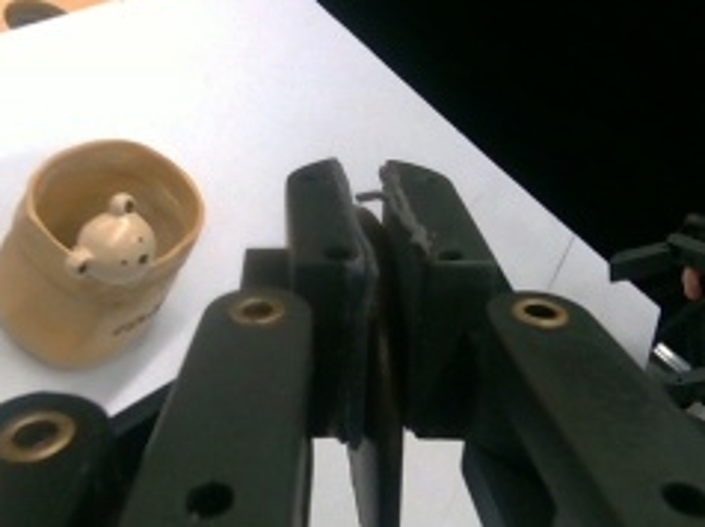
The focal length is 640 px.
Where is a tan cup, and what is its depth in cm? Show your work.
Pixel: (72, 315)
Endpoints: (36, 357), (147, 145)
Apparent size = sqrt((147 - 36)^2 + (357 - 145)^2) = 239 px
Physical size: about 10.8 cm
Distance from the camera = focal length * physical size / apparent size = 640 * 10.8 / 239 = 28.9 cm
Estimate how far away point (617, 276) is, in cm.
44.9
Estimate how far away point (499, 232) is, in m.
0.544
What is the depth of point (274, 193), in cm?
43.6
